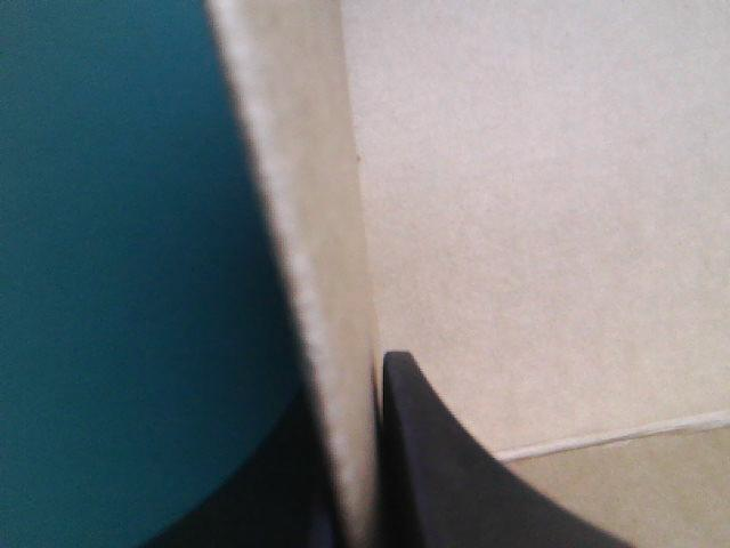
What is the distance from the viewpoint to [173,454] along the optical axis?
0.204 m

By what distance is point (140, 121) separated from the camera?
0.181 m

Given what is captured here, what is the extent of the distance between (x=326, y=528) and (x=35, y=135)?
171 millimetres

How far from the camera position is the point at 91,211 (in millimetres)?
188

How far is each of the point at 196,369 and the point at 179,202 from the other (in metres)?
0.059

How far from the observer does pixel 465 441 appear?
0.267 feet

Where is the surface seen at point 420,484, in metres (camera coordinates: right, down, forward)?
(0.007, 0.030, 0.070)

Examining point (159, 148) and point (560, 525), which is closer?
point (560, 525)

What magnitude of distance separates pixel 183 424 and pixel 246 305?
0.165 feet

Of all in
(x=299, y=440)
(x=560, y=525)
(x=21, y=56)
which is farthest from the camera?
(x=21, y=56)

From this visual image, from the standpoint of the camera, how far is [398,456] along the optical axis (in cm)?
8.4

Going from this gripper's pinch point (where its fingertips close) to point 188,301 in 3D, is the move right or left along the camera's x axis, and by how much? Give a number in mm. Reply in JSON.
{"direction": "left", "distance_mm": 60}

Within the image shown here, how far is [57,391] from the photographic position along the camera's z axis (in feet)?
0.657

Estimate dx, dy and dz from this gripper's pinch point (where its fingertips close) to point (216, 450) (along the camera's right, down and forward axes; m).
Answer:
(-0.053, 0.042, 0.083)

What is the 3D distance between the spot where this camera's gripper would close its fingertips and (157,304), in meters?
0.103

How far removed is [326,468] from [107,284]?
0.472 ft

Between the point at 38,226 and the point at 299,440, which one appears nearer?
the point at 299,440

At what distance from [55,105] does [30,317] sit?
0.073 m

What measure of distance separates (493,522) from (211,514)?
0.031 meters

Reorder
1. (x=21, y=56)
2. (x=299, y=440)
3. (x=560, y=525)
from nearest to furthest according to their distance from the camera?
(x=560, y=525)
(x=299, y=440)
(x=21, y=56)

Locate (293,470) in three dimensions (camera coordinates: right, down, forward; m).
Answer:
(-0.009, 0.030, 0.075)

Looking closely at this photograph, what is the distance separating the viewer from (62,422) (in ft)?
0.664

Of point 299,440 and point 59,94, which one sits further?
point 59,94

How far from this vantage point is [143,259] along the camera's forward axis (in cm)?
19.0

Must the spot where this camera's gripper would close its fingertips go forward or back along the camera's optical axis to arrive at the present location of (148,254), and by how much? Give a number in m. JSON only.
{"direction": "forward", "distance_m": 0.070}

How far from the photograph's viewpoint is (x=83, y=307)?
0.637 feet

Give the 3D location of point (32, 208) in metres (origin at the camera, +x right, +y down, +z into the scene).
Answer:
(-0.108, -0.012, 0.188)
